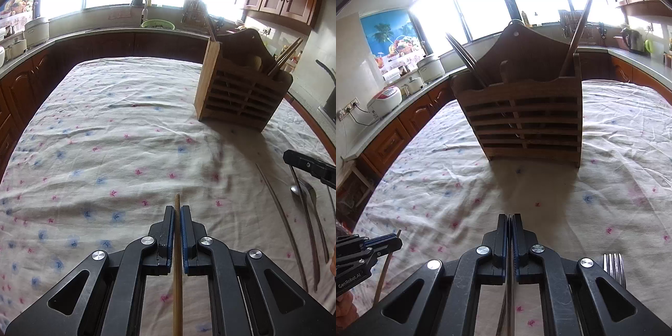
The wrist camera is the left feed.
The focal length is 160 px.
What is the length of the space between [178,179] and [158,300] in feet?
0.436

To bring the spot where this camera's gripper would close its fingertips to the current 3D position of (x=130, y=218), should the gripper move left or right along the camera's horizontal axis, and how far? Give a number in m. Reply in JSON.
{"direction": "left", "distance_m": 0.044}

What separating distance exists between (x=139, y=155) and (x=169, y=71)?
31.4 cm

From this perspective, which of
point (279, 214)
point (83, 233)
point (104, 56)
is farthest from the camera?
point (104, 56)

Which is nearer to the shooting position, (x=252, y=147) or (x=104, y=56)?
(x=252, y=147)

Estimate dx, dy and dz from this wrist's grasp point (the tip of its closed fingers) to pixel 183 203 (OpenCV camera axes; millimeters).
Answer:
(11, 2, 38)

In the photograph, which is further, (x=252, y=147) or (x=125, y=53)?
(x=125, y=53)

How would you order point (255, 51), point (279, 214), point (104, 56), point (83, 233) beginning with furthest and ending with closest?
point (104, 56)
point (255, 51)
point (279, 214)
point (83, 233)

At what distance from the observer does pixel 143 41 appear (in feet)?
3.174

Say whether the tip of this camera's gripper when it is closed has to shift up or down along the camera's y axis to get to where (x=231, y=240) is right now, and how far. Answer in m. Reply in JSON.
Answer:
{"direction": "down", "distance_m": 0.041}

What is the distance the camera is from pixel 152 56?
1.095 meters

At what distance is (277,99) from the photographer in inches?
8.40

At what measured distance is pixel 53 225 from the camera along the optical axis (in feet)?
0.425

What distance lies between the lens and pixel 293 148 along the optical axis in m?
0.272

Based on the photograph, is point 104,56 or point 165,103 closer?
point 165,103

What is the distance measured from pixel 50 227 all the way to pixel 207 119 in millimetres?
280

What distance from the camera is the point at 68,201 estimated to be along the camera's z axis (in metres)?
0.148

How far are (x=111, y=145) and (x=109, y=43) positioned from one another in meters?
1.271

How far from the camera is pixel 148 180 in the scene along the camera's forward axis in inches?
7.04

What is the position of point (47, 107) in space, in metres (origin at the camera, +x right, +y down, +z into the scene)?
(-0.248, -0.123, 0.241)

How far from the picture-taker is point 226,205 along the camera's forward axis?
174 mm

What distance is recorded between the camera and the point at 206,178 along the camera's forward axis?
192mm

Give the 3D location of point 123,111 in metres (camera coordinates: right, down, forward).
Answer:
(-0.075, -0.093, 0.247)

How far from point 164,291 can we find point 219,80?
10.58 inches

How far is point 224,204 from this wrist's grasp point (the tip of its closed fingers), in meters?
0.074

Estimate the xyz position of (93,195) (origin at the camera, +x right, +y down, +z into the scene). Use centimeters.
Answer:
(-8.1, 2.9, 15.8)

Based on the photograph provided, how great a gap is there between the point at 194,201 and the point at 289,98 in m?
0.714
